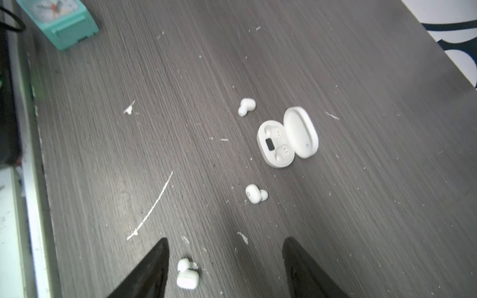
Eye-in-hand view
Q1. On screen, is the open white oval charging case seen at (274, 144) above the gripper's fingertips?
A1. Yep

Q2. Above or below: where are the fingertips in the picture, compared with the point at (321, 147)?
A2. Below

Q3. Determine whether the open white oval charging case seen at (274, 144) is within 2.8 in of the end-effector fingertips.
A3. Nope

